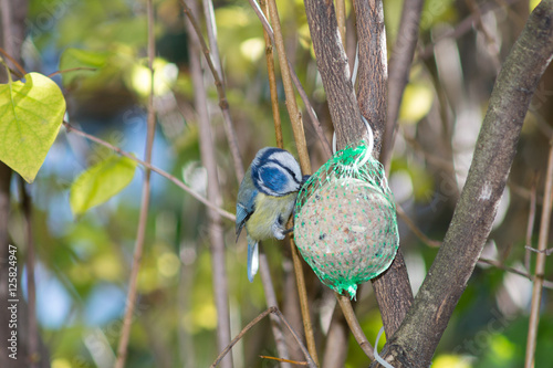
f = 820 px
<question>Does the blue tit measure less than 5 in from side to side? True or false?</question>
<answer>true</answer>
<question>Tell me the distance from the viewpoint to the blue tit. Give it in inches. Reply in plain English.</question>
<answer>The distance from the camera to the blue tit is 27.5 in.</answer>
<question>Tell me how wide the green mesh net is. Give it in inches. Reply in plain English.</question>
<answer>Width-wise, the green mesh net comes in at 2.5 in.</answer>
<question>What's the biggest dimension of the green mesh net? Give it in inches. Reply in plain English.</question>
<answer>The span of the green mesh net along its longest direction is 3.5 in.</answer>
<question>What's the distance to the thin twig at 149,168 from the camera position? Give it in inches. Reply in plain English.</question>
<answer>The distance from the camera to the thin twig at 149,168 comes out to 23.4 in.</answer>
